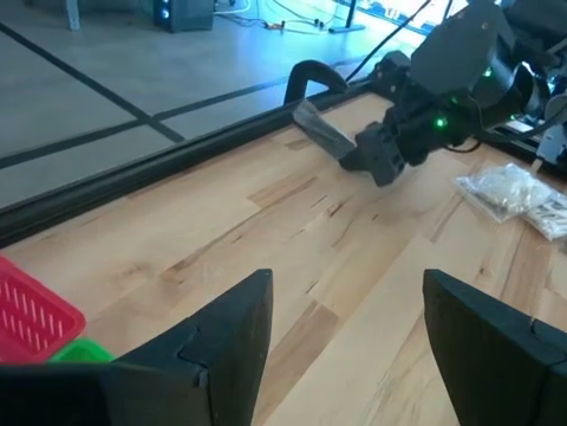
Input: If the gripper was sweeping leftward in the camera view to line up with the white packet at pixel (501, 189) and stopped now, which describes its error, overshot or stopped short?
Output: overshot
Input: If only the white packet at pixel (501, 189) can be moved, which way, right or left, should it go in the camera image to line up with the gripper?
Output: left
